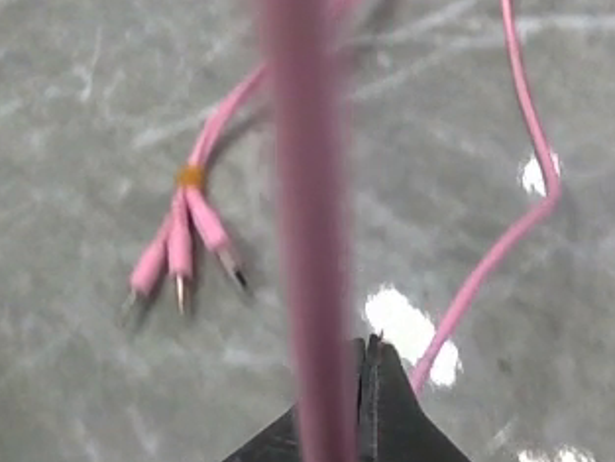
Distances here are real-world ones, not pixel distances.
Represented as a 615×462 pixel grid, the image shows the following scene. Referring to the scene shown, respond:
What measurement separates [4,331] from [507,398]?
19.3 centimetres

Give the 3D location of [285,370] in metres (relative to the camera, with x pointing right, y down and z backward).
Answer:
(-0.007, 0.047, -0.260)

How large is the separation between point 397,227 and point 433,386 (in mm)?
62

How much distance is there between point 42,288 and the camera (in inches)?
12.32

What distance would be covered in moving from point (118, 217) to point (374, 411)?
0.233 metres

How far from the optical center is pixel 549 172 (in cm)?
26.9

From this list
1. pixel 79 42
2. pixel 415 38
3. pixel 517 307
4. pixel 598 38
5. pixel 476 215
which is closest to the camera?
pixel 517 307

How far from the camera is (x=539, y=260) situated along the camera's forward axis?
0.252 m

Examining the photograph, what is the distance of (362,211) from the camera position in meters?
0.285

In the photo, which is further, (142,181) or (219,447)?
(142,181)

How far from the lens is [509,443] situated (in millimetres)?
224

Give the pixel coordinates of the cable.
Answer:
(301, 154)

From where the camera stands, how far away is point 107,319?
0.967 ft

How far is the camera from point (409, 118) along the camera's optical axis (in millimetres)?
301

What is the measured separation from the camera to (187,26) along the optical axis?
1.215 feet

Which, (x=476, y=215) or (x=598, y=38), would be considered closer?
(x=476, y=215)

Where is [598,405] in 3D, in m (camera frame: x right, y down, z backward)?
(0.087, 0.052, -0.221)

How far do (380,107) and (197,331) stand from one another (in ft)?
0.370
